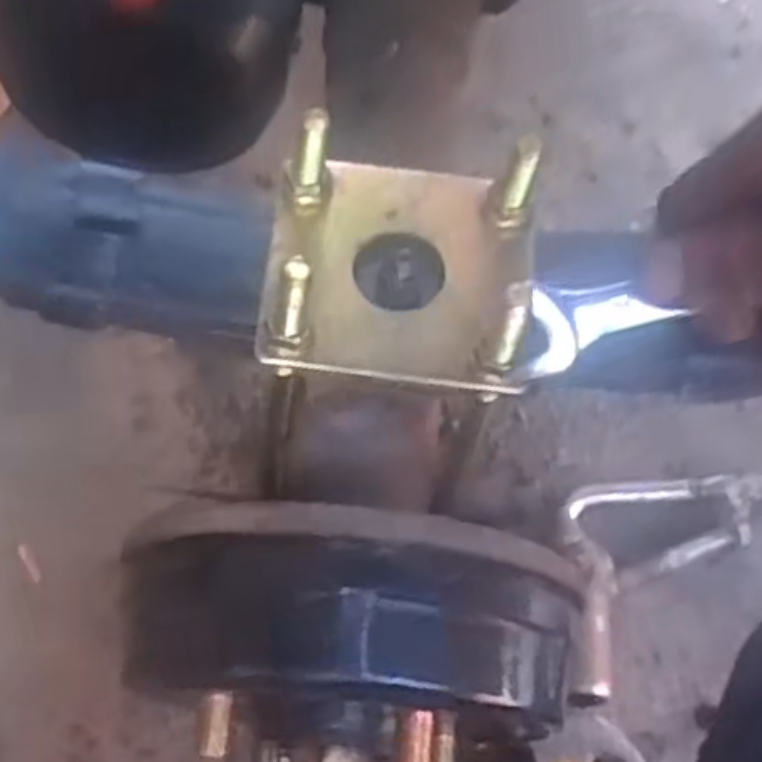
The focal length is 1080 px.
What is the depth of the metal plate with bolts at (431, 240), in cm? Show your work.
Edges: (270, 240), (532, 273)
Actual size ≈ 8.3 cm
Size in the image = √((532 - 270)² + (273 - 240)²) = 264 px
Distance from the camera = focal length · actual size / size in the image = 1080 · 8.3 / 264 = 34.0 cm
